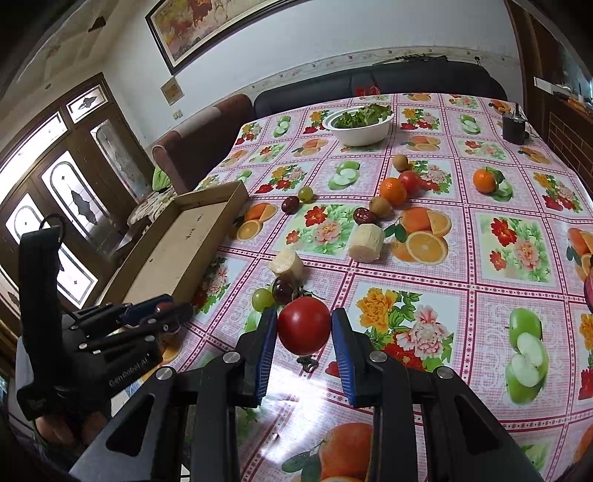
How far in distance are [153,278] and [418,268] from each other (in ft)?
1.28

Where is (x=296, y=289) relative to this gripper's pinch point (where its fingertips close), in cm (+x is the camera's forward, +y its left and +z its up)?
(9.6, 0.8, 0.3)

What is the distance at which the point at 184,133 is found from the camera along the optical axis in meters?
1.22

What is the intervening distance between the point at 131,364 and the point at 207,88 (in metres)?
2.50

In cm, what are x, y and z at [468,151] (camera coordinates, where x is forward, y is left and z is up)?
(29.6, -29.4, 18.4)

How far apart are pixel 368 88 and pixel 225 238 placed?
132.1 centimetres

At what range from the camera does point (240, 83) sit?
5.205 feet

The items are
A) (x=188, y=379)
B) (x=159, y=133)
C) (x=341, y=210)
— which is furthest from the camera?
(x=159, y=133)

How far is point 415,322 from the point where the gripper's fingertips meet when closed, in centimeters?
10.2

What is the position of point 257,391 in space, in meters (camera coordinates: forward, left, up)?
(0.064, 0.015, -0.044)

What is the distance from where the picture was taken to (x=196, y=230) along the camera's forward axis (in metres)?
0.39

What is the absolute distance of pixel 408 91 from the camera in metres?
1.02

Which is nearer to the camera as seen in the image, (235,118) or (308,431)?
(308,431)

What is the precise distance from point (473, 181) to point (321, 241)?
0.758ft

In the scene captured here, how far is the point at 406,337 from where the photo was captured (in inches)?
6.39

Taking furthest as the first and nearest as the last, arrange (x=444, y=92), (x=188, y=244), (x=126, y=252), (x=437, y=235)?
(x=126, y=252), (x=444, y=92), (x=188, y=244), (x=437, y=235)

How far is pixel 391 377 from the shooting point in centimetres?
6.3

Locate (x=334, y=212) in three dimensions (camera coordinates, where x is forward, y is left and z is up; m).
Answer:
(0.301, -0.042, 0.057)

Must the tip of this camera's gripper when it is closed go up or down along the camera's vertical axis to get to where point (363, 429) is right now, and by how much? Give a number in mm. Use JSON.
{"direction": "down", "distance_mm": 85}

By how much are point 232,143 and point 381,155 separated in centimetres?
157.7

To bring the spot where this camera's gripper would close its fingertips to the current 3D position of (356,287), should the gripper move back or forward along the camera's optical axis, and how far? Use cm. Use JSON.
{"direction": "forward", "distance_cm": 8.3}

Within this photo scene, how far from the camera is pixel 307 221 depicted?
1.006 ft

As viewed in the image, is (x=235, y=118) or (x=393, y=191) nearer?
(x=393, y=191)

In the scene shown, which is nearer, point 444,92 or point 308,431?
point 308,431

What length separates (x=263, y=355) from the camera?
8.0cm

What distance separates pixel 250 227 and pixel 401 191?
8.72 inches

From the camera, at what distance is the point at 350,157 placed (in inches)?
15.10
